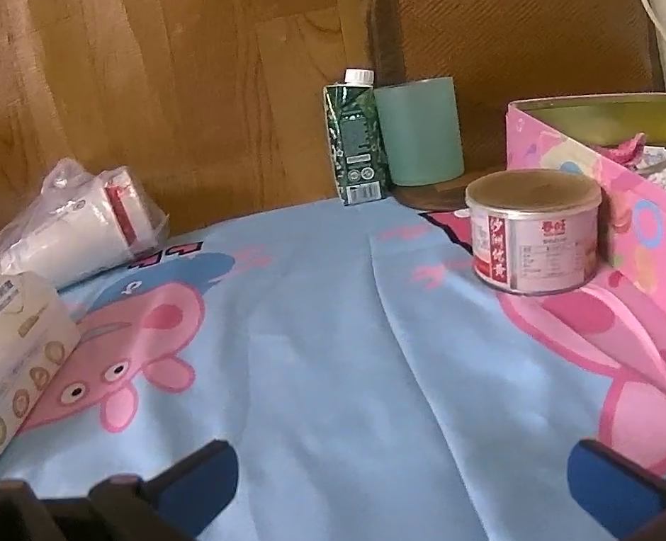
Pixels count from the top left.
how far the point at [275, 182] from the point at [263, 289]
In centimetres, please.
22.5
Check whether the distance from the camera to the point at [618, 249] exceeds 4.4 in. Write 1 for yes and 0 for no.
1
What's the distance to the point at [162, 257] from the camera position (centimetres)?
45.2
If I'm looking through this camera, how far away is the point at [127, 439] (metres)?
0.236
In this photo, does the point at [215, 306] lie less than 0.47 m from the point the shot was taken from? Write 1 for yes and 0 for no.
1
